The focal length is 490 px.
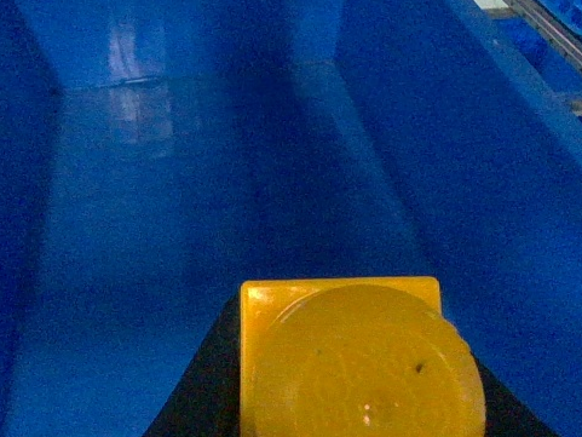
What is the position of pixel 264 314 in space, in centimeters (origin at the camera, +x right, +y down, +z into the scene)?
(-0.4, 1.5, 7.5)

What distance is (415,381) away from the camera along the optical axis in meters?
0.064

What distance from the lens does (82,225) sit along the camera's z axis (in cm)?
40.2

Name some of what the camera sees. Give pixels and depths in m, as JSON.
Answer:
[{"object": "yellow block", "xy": [361, 389], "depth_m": 0.064}]

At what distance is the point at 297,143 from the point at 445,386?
1.355 feet

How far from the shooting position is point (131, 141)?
463 millimetres

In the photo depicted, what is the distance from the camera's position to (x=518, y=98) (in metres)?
0.251

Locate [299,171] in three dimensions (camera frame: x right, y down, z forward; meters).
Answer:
(0.007, -0.043, 0.445)

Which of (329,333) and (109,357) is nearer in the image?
(329,333)

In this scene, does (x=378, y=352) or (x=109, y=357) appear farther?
(x=109, y=357)

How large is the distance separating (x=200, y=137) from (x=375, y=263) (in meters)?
0.208

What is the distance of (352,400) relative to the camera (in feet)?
0.208

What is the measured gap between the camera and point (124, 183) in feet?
1.416

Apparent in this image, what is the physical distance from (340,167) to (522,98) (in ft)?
0.696

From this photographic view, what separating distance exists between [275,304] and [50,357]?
1.033 feet

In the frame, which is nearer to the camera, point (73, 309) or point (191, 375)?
point (191, 375)

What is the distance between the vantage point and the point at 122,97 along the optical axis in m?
0.500

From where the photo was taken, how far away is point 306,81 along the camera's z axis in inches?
20.43
